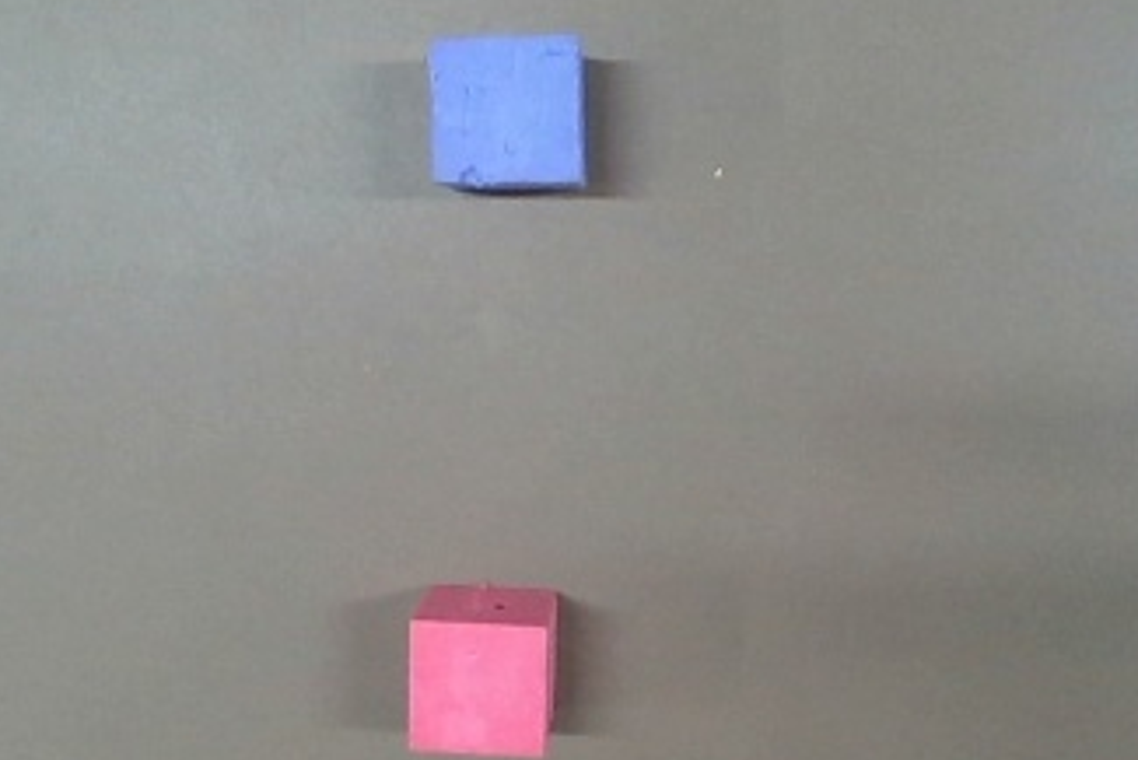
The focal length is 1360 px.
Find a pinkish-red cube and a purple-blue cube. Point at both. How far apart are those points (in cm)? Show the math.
Pinkish-red cube: at (484, 642), depth ≈ 58.4 cm
Purple-blue cube: at (505, 89), depth ≈ 55.4 cm
Offset across the image ≈ 23.1 cm
Depth offset = 58.4 − 55.4 = 3.0 cm
Total distance = √(offset across the image² + depth offset²) = √(23.1² + 3.0²) = 23.3 cm
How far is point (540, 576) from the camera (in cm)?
63.8
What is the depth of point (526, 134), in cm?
55.6
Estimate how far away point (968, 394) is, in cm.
62.2
